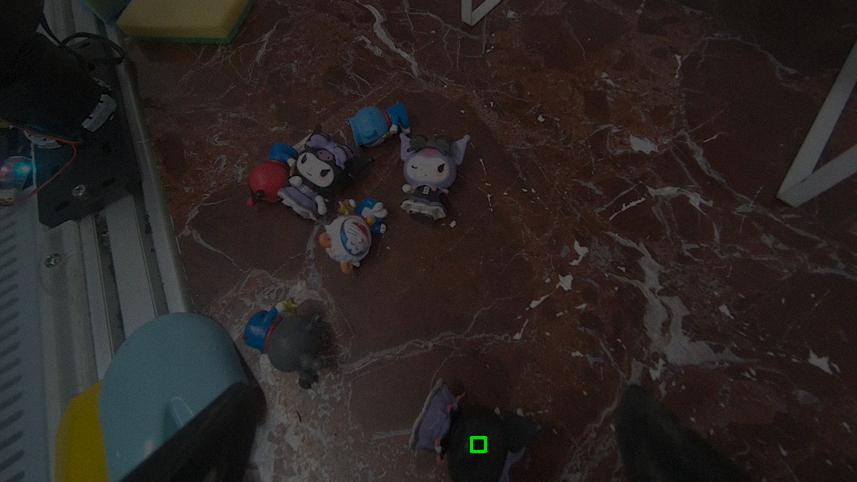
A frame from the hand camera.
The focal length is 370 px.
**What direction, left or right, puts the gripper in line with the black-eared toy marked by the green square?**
right

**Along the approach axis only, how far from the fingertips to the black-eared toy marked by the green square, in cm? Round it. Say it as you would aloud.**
five centimetres

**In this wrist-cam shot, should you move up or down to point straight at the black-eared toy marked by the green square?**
down

